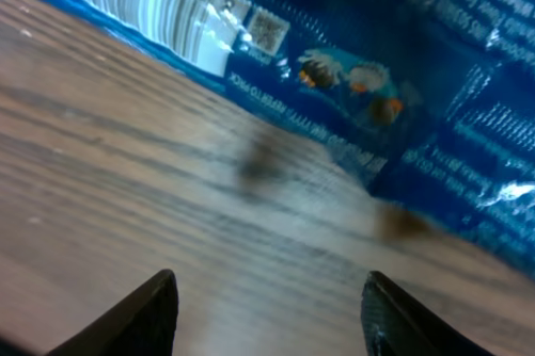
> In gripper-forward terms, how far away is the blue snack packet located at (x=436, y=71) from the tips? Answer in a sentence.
Moving straight along its axis, the tool tip reaches the level of the blue snack packet located at (x=436, y=71) after 0.011 metres.
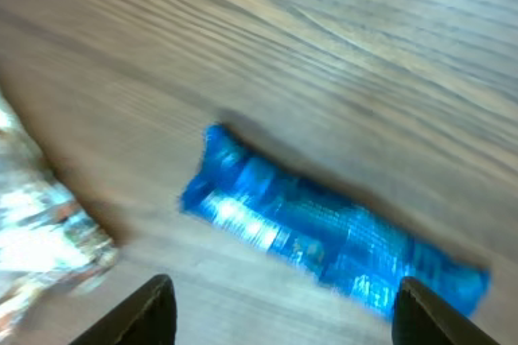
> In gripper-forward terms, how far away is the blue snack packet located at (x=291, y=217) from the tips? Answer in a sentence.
Moving straight along its axis, the tool tip reaches the level of the blue snack packet located at (x=291, y=217) after 0.148 metres.
